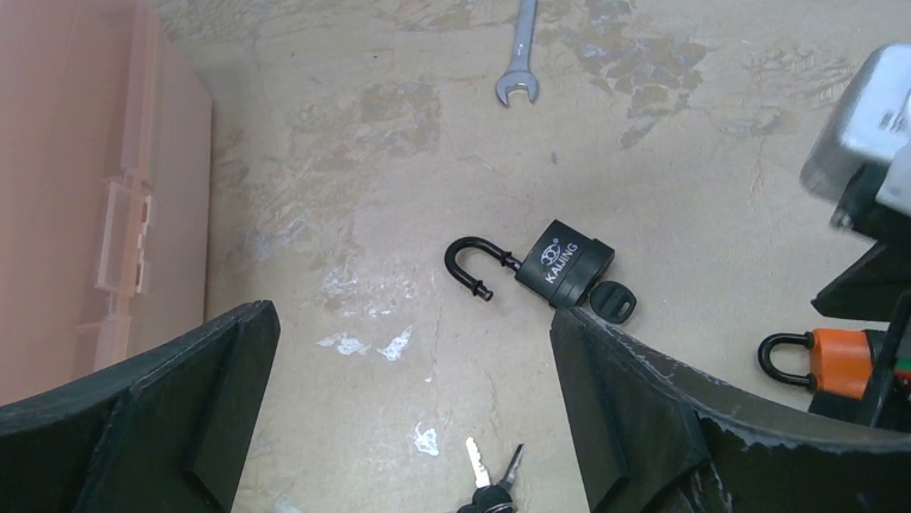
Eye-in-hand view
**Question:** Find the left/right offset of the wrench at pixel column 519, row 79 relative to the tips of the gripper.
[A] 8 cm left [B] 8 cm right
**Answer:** [B] 8 cm right

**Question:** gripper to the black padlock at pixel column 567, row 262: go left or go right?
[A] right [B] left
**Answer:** [A] right

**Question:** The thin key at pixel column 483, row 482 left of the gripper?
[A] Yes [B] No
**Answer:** [B] No

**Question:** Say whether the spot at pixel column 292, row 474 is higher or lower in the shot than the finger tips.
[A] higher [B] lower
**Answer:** [B] lower

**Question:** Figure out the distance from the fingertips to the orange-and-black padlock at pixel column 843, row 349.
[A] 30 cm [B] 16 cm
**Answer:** [A] 30 cm

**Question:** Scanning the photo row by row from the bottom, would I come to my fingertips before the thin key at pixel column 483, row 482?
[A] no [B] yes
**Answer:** [A] no

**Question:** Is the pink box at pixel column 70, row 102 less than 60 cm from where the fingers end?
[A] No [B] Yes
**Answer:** [B] Yes

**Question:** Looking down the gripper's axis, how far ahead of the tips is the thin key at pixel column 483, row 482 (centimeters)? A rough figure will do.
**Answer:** 2 cm.

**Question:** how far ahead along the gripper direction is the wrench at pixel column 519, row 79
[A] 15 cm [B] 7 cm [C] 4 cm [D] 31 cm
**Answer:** [D] 31 cm

